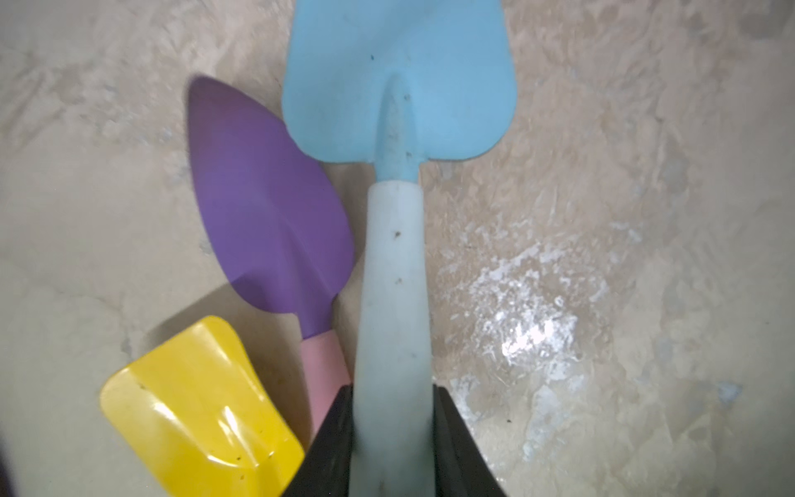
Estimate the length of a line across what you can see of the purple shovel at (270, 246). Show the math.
True span ≈ 6.8 cm
Opposite edges: (224, 272), (342, 208)
Apparent span = √((342 − 224)² + (272 − 208)²) = 134 px
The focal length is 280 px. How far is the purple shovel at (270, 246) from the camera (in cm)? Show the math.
Distance from the camera = focal length × true span ÷ apparent span = 280 × 6.8 ÷ 134 = 14.2 cm
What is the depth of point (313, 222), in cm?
13.2
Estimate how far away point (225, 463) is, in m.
0.143
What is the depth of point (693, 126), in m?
0.121
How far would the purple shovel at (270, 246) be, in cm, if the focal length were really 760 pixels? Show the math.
Distance from the camera = focal length × true span ÷ apparent span = 760 × 6.8 ÷ 134 = 38.6 cm
